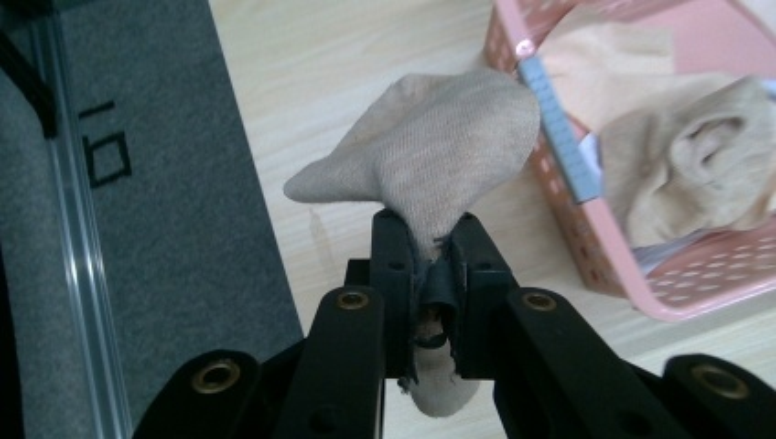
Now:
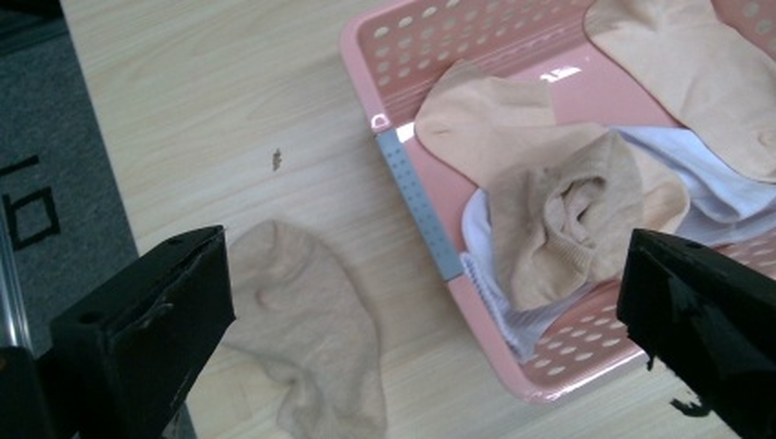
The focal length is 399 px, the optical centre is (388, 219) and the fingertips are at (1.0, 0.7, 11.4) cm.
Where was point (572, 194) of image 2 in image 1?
[703, 135]
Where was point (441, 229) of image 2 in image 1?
[580, 153]
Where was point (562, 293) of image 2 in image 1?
[681, 232]
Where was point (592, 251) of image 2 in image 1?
[718, 192]
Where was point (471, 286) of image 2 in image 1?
[605, 209]
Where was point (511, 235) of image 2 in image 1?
[625, 177]
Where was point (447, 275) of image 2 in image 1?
[583, 196]
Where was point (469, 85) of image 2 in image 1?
[589, 29]
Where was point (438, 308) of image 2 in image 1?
[539, 244]
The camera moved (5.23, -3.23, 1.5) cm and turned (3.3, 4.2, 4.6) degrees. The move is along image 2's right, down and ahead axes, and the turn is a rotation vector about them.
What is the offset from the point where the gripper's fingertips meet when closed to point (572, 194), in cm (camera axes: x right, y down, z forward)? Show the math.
Match in image 1: (703, 135)
Lens distortion: small
With the camera's turn undone = (703, 135) rotated by (-3.3, -4.2, -4.6) degrees = (649, 140)
Parallax in x = 649 - 572 = 77 px
Pixels from centre = 649 - 388 = 261 px
Depth = (focal length × move right - pixels from centre × move ahead) / parallax = (399 × 5.23 - 261 × 1.5) / 77 = (2086.77 - 391.5) / 77 = 1695.27 / 77 = 22.0 cm
Right of the camera = (x - centre x) × depth / focal length = (572 - 388) × 22.0 / 399 = 10.1 cm
Down from the camera = (y - centre y) × depth / focal length = (194 - 219) × 22.0 / 399 = -1.4 cm
Offset = (right, down, depth) - fingertips = (10.1, -1.4, 22.0) - (1.0, 0.7, 11.4) = (9.1, -2.1, 10.6) cm
Would the fingertips close on that exact spot? no
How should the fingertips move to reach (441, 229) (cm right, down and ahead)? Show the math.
Match in image 1: (580, 153)
Lens distortion: small
With the camera's turn undone = (580, 153) rotated by (-3.3, -4.2, -4.6) degrees = (539, 165)
Parallax in x = 539 - 441 = 98 px
Pixels from centre = 539 - 388 = 151 px
Depth = (focal length × move right - pixels from centre × move ahead) / parallax = (399 × 5.23 - 151 × 1.5) / 98 = (2086.77 - 226.5) / 98 = 1860.27 / 98 = 19.0 cm
Right of the camera = (x - centre x) × depth / focal length = (441 - 388) × 19.0 / 399 = 2.5 cm
Down from the camera = (y - centre y) × depth / focal length = (229 - 219) × 19.0 / 399 = 0.5 cm
Offset = (right, down, depth) - fingertips = (2.5, 0.5, 19.0) - (1.0, 0.7, 11.4) = (1.5, -0.2, 7.6) cm
Would the fingertips close on that exact spot? no
